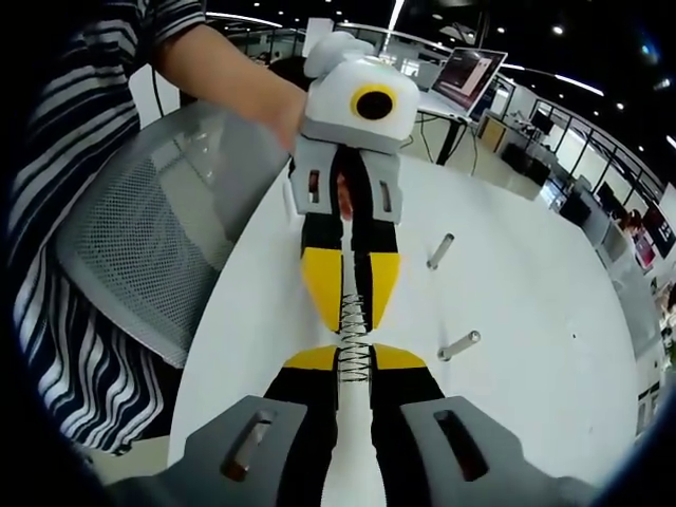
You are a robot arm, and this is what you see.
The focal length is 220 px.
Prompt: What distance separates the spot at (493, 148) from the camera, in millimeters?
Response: 3777 millimeters

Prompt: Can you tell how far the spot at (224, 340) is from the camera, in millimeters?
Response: 182 millimeters

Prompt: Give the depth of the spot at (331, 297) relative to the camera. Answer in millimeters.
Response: 122 millimeters

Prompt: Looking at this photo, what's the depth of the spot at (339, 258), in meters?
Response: 0.129 meters

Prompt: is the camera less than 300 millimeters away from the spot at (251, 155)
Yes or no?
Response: no

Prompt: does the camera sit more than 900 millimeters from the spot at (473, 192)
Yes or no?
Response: no

